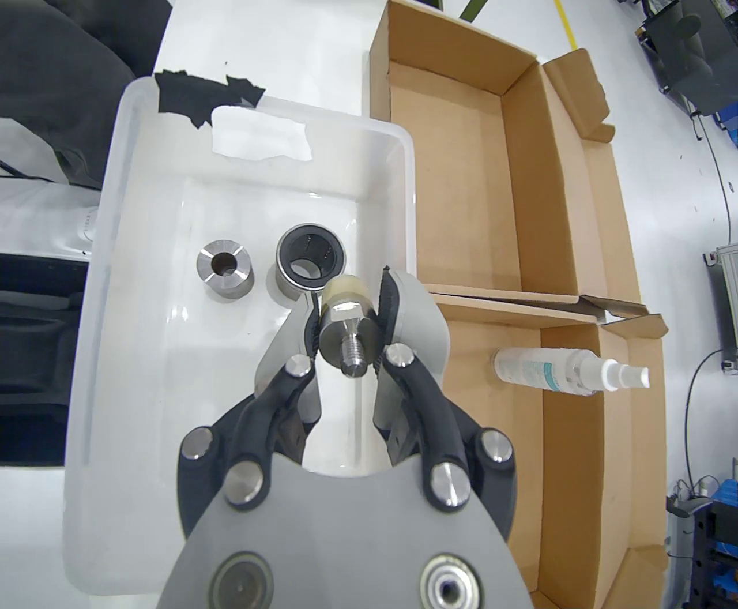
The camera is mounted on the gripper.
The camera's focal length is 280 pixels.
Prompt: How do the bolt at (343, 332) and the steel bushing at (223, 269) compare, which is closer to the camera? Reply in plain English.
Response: The bolt is closer to the camera.

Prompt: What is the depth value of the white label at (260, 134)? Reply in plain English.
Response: About 21cm.

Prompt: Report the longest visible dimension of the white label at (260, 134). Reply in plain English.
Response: Maybe 7cm.

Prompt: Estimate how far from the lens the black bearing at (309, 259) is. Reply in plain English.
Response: 24cm, roughly.

